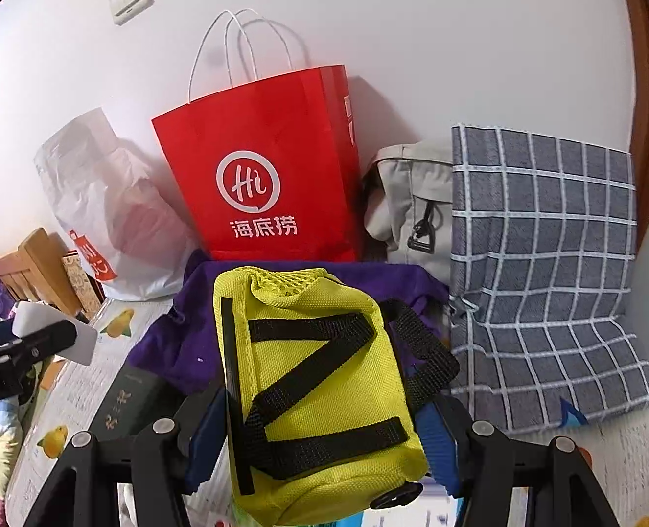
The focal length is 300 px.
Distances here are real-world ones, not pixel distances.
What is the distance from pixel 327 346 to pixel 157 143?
0.520 meters

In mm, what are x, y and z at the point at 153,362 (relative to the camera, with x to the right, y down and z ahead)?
(-218, 121, 324)

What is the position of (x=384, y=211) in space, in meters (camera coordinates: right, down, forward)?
(0.075, -0.066, 0.370)

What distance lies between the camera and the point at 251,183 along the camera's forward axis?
348mm

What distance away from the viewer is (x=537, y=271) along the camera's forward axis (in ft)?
0.859

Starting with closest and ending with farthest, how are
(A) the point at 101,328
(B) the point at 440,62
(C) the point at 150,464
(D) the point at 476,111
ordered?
(C) the point at 150,464 → (B) the point at 440,62 → (D) the point at 476,111 → (A) the point at 101,328

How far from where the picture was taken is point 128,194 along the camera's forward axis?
1.202 ft

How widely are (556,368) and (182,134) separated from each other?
50.0 centimetres

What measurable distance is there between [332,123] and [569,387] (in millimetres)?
364

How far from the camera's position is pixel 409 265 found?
14.14 inches

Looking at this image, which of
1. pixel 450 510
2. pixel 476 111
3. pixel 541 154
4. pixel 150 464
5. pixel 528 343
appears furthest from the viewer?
pixel 476 111

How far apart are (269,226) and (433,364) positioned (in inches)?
12.55

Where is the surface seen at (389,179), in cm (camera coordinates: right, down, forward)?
(7.4, -9.7, 33.0)

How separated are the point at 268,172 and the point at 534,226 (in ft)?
0.961

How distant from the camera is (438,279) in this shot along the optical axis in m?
0.347

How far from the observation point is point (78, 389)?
0.326 meters

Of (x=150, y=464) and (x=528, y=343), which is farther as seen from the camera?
(x=528, y=343)

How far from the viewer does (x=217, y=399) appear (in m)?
0.083

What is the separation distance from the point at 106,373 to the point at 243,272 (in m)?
0.403

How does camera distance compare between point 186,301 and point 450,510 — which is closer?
point 450,510

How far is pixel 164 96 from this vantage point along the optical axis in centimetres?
39.5

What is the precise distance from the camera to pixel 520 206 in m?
0.242

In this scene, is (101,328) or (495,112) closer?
(495,112)
